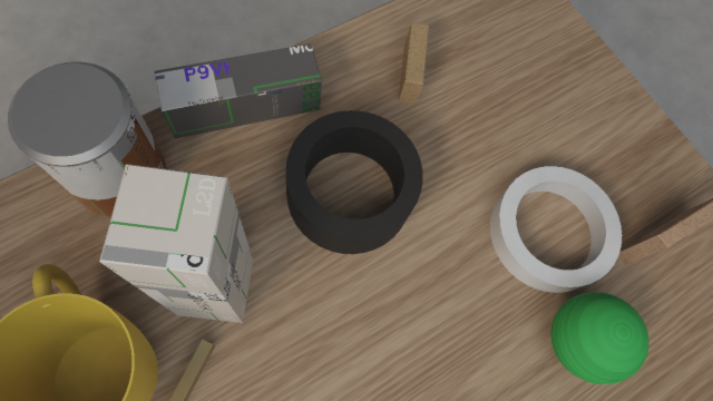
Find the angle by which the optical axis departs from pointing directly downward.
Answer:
21°
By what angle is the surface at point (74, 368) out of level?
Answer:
0°
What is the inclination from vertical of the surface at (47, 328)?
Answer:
5°
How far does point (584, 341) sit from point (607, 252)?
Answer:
4 inches
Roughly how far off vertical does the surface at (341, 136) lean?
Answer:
0°
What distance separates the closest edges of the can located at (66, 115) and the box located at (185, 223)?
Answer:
2 inches
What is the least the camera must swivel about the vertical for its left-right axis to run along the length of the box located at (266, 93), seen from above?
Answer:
16°
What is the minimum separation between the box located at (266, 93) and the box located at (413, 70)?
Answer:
3 inches
